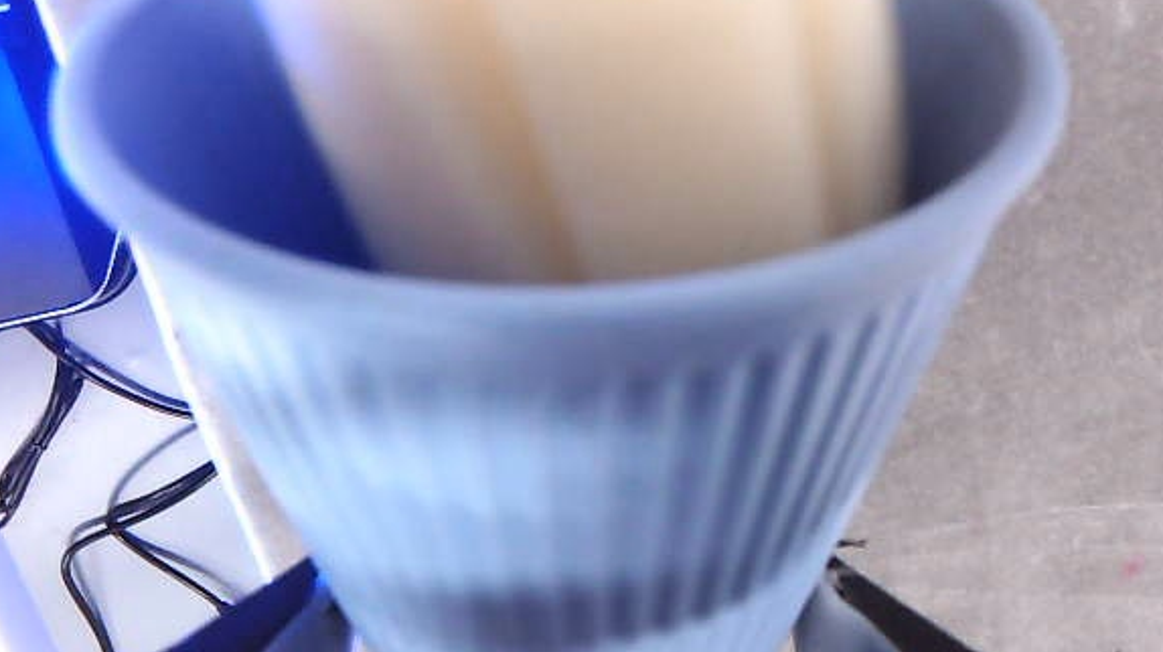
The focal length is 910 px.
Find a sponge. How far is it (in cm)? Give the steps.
Pixel: (582, 71)
Edges: (294, 95), (898, 95)
Span in the image = 898 - 294 = 604 px
Physical span ≈ 6.6 cm
Distance = focal length · physical span / span in the image = 910 · 6.6 / 604 = 9.9 cm
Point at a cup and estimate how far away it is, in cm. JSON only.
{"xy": [562, 495], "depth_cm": 7.5}
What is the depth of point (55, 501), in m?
0.93
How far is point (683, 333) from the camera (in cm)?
6.2
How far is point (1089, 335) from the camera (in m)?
0.25
